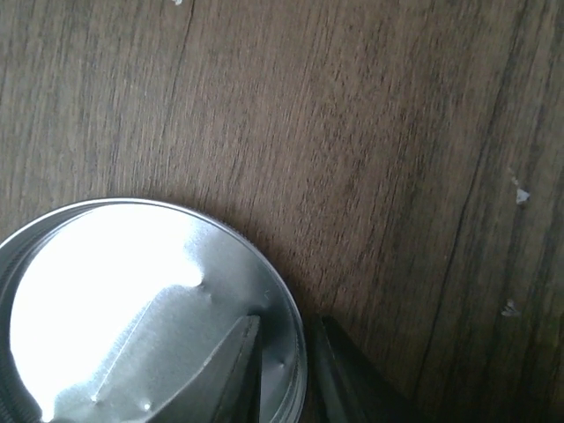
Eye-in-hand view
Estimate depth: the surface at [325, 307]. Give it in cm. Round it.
10
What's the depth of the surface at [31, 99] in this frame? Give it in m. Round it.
0.09
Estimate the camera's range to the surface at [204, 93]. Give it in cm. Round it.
9
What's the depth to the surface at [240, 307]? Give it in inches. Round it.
4
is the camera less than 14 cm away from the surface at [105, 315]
yep
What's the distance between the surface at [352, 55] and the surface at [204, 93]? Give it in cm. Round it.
4
